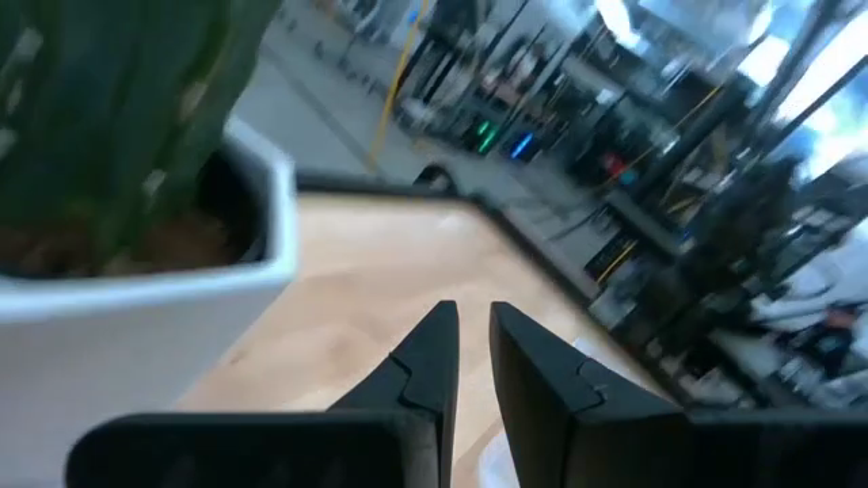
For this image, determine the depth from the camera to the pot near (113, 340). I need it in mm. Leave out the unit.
110
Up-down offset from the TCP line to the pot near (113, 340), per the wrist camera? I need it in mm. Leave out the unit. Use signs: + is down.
4
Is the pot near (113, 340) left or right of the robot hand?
left
